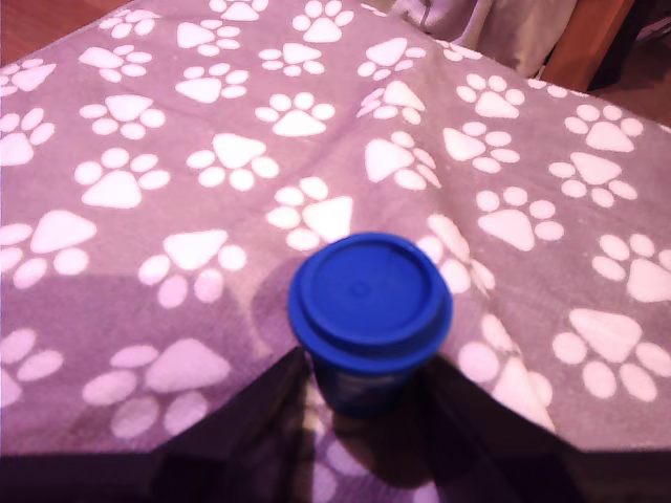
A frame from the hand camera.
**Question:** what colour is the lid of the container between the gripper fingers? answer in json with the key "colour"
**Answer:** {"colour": "blue"}

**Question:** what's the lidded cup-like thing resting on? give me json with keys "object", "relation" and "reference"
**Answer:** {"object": "lidded cup-like container", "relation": "on", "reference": "paw-print cloth"}

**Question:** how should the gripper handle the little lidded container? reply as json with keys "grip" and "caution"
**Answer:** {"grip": "close the jaws gently around the sides, below the lid rim", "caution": "keep it upright and don't squeeze hard, in case the lid pops off"}

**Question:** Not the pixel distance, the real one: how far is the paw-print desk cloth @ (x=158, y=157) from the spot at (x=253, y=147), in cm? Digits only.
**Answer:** 3.7

